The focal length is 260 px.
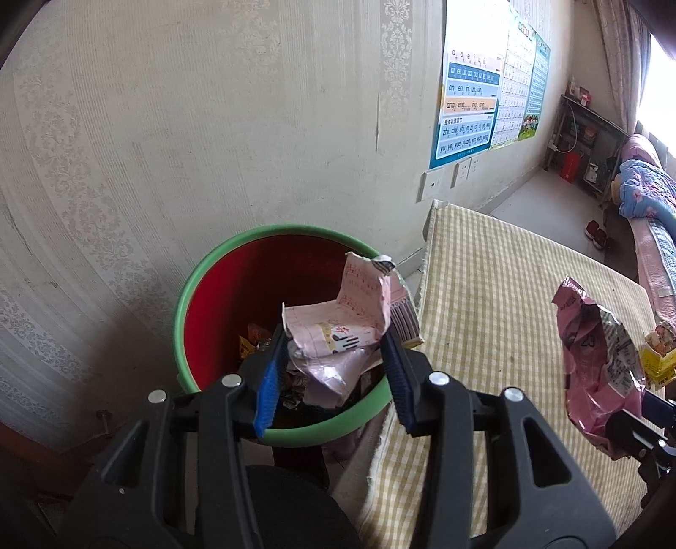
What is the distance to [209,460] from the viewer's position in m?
0.043

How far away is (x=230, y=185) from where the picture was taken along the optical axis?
33.1cm

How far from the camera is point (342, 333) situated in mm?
99

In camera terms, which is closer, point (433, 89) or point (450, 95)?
point (433, 89)

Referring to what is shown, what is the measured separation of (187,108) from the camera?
0.744 ft

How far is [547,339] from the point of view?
22.4 cm

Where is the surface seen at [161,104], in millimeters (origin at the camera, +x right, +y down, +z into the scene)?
(-198, -182, 201)

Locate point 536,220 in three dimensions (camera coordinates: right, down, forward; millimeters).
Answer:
(1115, -249, 1118)

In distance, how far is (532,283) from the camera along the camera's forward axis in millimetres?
282

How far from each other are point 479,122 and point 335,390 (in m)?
0.844

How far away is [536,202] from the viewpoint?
1.238m

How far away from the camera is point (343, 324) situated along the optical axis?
0.108 m

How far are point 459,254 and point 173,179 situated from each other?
0.383m

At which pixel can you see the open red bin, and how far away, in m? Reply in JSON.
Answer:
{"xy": [237, 296], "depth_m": 0.334}

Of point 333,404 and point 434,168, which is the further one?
point 434,168

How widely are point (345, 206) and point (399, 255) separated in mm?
336

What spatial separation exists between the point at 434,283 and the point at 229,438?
275 mm

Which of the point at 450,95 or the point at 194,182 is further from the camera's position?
the point at 450,95

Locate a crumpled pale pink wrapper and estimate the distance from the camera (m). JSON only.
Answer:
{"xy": [338, 334], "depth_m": 0.099}
